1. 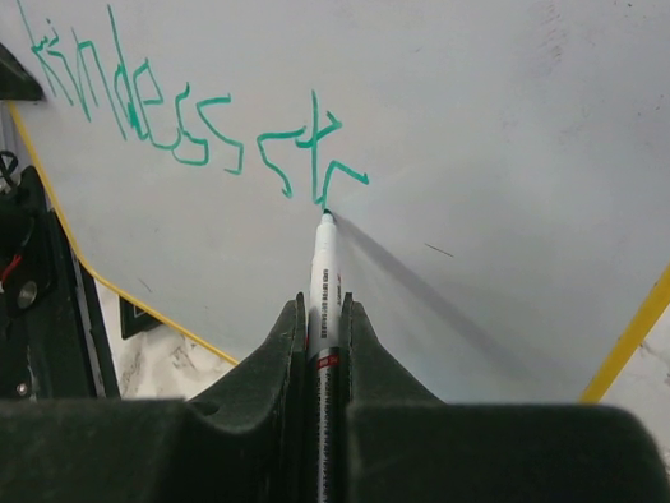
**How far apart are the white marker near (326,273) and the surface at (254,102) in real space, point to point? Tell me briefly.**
About 7.6 cm apart.

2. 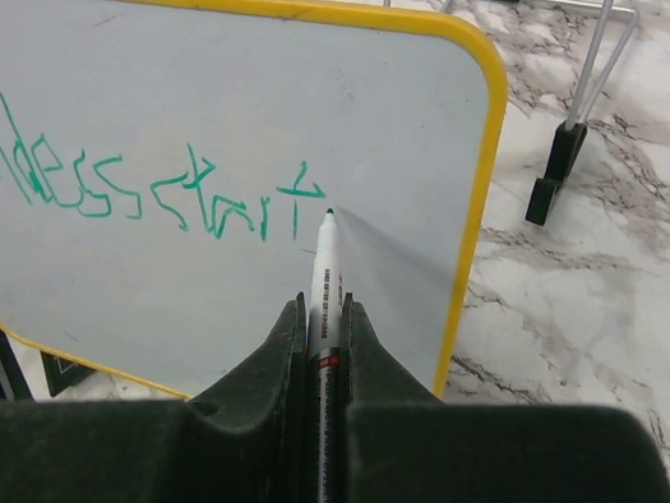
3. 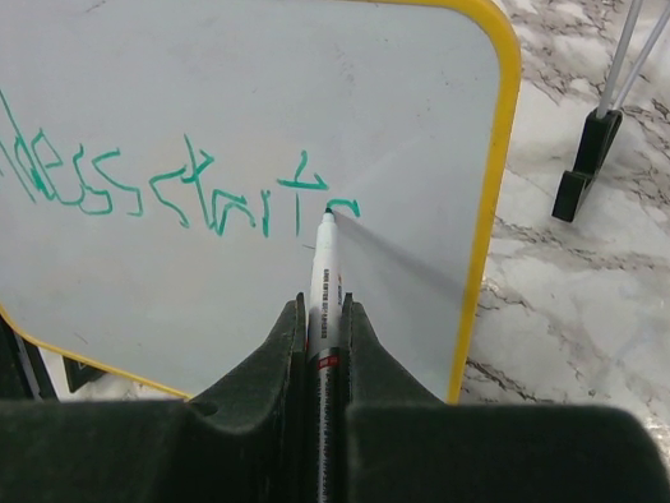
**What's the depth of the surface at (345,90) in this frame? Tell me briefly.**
16.2 cm or so.

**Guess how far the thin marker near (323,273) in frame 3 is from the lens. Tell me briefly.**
15.8 cm, roughly.

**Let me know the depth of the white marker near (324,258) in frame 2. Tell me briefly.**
16.7 cm.

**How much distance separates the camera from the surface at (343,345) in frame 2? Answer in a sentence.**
It's roughly 11.8 cm from the lens.

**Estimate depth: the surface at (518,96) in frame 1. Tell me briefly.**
Depth: 13.2 cm.

